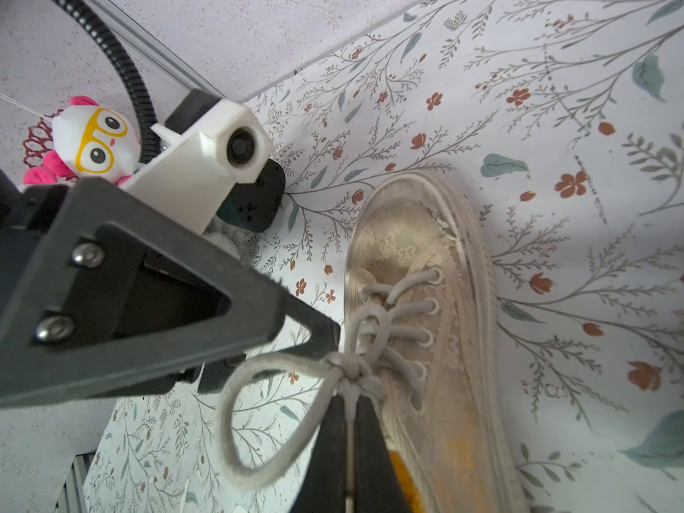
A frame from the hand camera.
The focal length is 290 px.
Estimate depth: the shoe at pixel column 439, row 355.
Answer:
It's roughly 13.5 centimetres from the lens.
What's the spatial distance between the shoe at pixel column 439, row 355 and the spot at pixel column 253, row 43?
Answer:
Looks like 58.2 centimetres.
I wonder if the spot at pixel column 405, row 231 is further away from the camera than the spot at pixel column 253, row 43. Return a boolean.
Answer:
false
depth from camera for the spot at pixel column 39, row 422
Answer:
I'd say 53.4 centimetres.
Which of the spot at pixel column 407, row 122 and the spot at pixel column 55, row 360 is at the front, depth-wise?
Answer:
The spot at pixel column 55, row 360, it seems.
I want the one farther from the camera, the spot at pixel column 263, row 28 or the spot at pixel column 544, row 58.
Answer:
It's the spot at pixel column 263, row 28.
